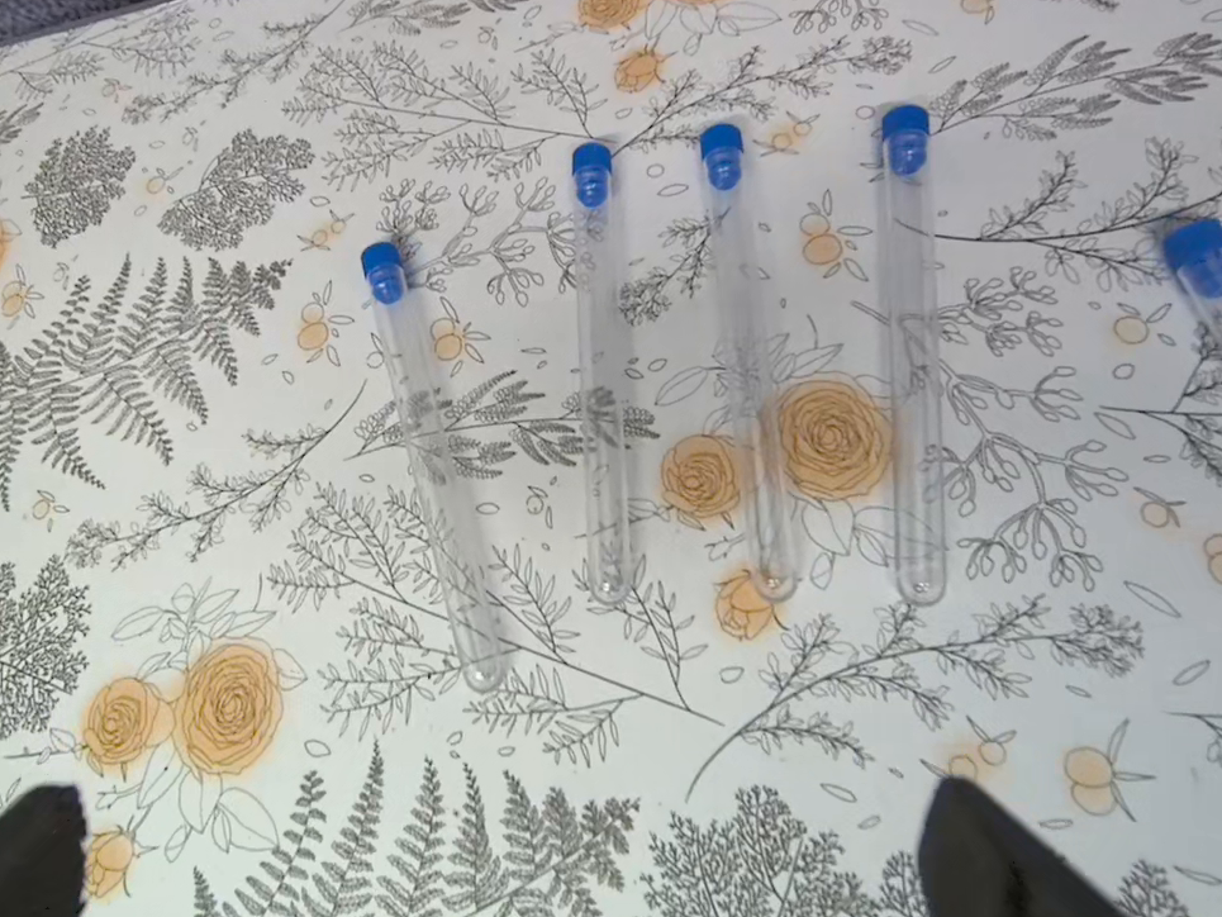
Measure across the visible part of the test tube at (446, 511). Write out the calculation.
Physical span ≈ 15.7 cm
Edges: (379, 242), (491, 689)
Apparent span = sqrt((491 - 379)^2 + (689 - 242)^2) = 461 px
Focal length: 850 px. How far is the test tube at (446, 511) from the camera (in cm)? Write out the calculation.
Depth = focal length * physical span / apparent span = 850 * 15.7 / 461 = 28.9 cm
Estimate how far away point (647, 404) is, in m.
0.294
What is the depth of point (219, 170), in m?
0.388
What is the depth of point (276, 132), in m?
0.389
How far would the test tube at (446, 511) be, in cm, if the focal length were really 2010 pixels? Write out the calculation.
Depth = focal length * physical span / apparent span = 2010 * 15.7 / 461 = 68.5 cm
